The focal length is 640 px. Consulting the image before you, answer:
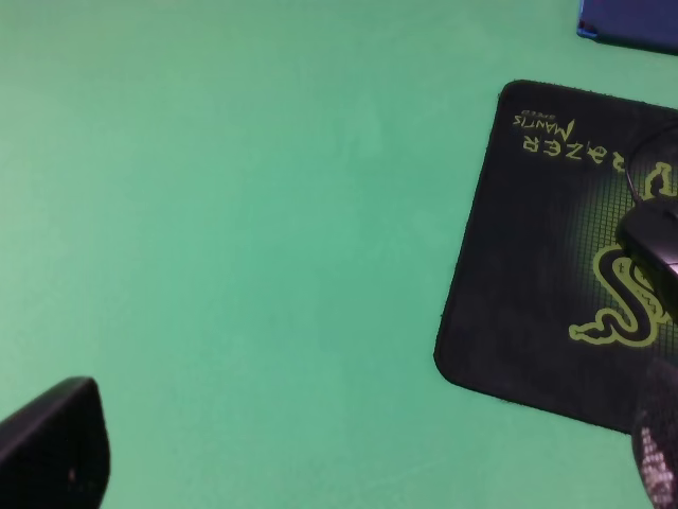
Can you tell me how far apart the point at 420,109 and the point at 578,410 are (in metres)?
0.38

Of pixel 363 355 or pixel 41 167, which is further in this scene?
pixel 41 167

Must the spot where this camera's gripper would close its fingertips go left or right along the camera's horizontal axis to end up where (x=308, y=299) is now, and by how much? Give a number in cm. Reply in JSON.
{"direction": "left", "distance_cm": 2.5}

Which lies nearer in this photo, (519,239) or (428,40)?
(519,239)

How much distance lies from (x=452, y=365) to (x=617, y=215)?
15.3 centimetres

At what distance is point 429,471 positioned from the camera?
0.34 meters

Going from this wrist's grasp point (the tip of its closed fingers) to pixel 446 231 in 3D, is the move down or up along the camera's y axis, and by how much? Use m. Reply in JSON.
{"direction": "up", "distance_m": 0.048}

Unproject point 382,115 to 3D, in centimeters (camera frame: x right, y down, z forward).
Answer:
(2.8, -10.5, 46.9)

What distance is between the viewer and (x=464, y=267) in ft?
1.31

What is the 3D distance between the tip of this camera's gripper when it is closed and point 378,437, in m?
0.24

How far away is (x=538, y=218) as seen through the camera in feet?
1.37

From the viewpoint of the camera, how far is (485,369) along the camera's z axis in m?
0.37

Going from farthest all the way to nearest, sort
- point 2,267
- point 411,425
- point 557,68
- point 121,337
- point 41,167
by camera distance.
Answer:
point 557,68
point 41,167
point 2,267
point 121,337
point 411,425

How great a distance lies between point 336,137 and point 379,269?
4.44 inches

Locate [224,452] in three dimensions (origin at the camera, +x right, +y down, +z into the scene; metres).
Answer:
(-0.065, 0.104, 0.347)

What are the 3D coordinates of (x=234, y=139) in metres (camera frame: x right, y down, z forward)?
(-0.078, -0.085, 0.459)

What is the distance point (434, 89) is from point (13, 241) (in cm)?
31.0

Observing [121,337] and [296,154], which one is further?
[296,154]

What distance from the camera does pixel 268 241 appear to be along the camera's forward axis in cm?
41.4

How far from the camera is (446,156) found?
0.45 metres

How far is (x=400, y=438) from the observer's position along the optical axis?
1.144ft

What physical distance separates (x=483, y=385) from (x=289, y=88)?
0.26 m

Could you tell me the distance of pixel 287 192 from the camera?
1.424 ft

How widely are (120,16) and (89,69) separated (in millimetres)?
61

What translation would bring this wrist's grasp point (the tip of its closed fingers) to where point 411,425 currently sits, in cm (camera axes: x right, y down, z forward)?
(3.3, 6.1, 22.8)

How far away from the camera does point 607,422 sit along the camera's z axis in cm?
10.6

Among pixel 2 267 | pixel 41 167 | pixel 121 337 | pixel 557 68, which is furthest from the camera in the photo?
pixel 557 68
